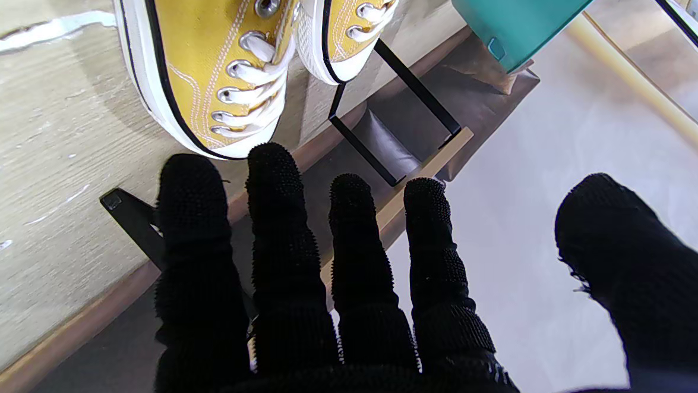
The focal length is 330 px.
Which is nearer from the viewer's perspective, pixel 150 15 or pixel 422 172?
pixel 150 15

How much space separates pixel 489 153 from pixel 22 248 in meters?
0.633

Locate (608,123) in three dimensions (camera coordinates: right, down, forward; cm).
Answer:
(57.6, -16.2, 70.2)

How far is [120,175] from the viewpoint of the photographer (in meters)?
0.241

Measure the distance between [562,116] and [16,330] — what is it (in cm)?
90.5

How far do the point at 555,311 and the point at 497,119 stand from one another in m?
0.363

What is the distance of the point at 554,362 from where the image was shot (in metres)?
0.495

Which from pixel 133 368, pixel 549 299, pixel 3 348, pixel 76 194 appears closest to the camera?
pixel 76 194

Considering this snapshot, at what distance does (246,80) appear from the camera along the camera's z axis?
161 mm

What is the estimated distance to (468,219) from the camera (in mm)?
552

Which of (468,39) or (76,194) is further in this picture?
(468,39)

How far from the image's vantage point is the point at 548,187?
0.608m

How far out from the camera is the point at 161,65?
0.459 ft

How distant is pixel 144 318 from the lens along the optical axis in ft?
1.336

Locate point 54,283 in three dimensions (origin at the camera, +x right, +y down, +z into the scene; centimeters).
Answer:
(-26.4, 7.8, 29.3)

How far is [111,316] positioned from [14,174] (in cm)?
30.3

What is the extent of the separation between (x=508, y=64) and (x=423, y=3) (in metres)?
0.141

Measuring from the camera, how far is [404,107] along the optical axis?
24.06 inches

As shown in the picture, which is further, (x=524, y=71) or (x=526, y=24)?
(x=524, y=71)

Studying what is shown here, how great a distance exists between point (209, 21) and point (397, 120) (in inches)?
19.69

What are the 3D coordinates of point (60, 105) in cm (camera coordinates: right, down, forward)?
(-14.3, -4.5, 16.0)

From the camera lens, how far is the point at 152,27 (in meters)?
0.123

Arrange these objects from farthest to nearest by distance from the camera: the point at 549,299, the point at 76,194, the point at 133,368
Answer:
1. the point at 549,299
2. the point at 133,368
3. the point at 76,194
